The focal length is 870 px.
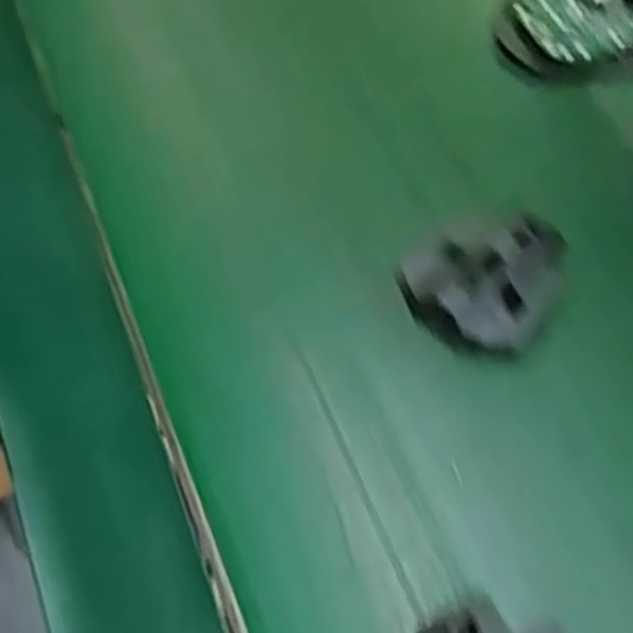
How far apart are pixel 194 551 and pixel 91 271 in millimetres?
121

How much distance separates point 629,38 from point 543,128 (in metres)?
0.060

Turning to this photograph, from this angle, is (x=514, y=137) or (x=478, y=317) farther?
(x=514, y=137)

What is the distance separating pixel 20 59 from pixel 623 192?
0.283 metres

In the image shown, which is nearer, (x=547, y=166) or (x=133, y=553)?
(x=133, y=553)

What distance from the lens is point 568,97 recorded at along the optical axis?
1.251ft

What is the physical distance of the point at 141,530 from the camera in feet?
1.016

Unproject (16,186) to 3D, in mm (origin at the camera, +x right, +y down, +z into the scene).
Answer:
(-128, -57, 376)

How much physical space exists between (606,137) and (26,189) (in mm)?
257

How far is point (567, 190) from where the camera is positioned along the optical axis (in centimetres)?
39.9

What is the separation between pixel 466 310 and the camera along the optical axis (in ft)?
1.031

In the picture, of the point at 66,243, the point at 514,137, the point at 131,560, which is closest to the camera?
the point at 131,560

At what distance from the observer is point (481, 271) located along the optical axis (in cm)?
32.4

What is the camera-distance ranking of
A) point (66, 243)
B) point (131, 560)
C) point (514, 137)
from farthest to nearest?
point (514, 137), point (66, 243), point (131, 560)

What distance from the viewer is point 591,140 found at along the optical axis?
384 mm

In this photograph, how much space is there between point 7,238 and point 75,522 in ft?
0.408

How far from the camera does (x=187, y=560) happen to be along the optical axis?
0.997ft

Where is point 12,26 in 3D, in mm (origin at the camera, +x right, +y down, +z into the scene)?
(-142, -136, 401)

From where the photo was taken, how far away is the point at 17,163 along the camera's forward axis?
37.9 centimetres

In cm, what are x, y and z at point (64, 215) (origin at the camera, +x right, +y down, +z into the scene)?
(-10.5, -4.3, 36.7)

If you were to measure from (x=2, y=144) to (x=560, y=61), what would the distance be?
10.00 inches

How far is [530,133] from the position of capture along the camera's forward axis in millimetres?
400

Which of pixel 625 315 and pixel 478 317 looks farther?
pixel 625 315
